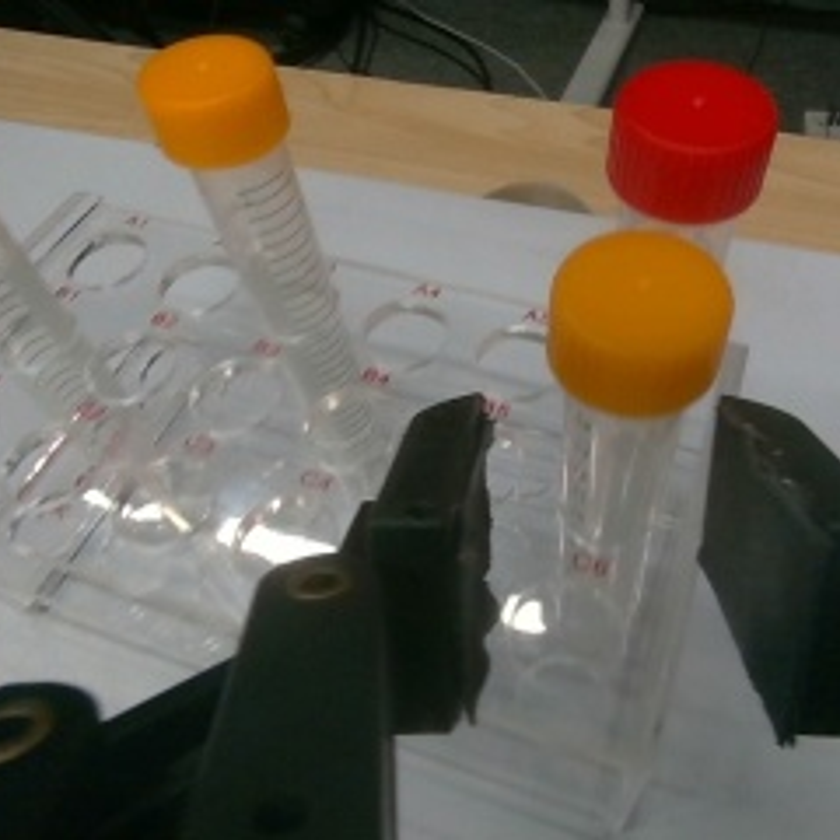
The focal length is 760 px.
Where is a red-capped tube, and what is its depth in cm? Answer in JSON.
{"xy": [694, 145], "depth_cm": 9.0}
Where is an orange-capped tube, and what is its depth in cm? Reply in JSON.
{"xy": [635, 376], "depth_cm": 8.7}
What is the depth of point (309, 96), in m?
0.362
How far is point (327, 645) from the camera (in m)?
0.061
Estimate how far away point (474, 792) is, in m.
0.166
